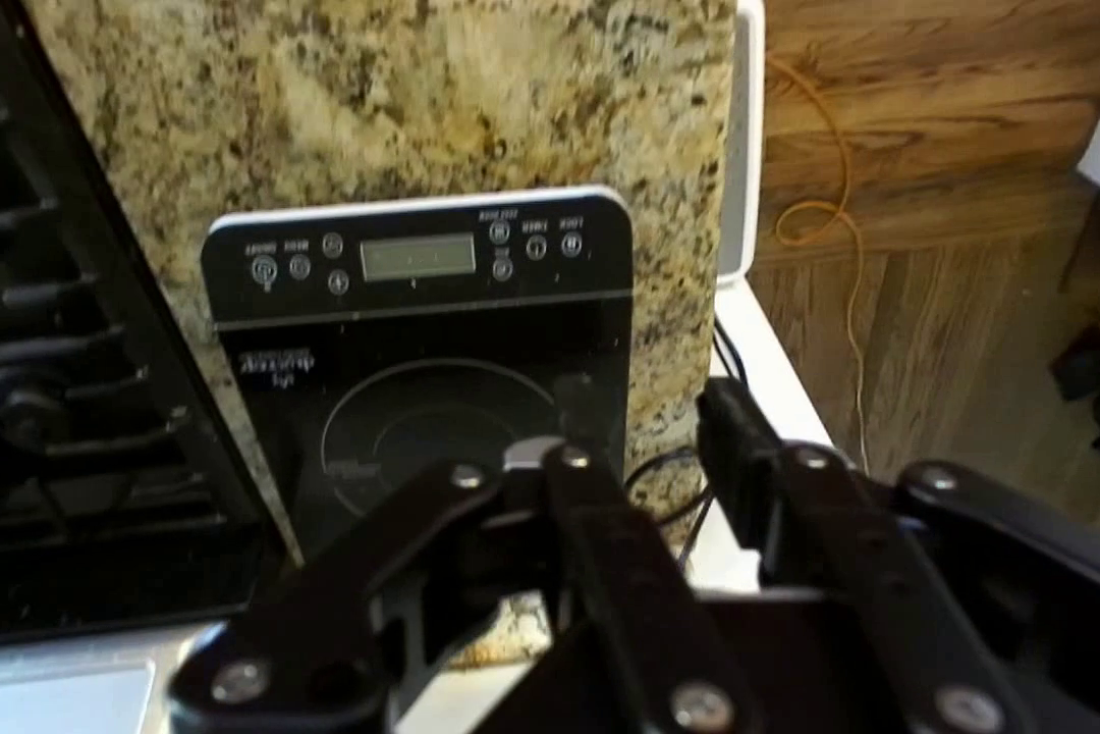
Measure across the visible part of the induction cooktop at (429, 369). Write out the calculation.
Actual size: about 28.6 cm
Opposite edges: (238, 385), (630, 354)
Apparent size = sqrt((630 - 238)^2 + (385 - 354)^2) = 393 px
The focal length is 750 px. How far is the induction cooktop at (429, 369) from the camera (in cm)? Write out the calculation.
Distance = focal length * actual size / apparent size = 750 * 28.6 / 393 = 54.6 cm
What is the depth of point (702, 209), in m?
0.55
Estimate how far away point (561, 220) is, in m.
0.50
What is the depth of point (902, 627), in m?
0.08
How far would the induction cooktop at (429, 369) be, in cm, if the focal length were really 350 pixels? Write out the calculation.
Distance = focal length * actual size / apparent size = 350 * 28.6 / 393 = 25.5 cm
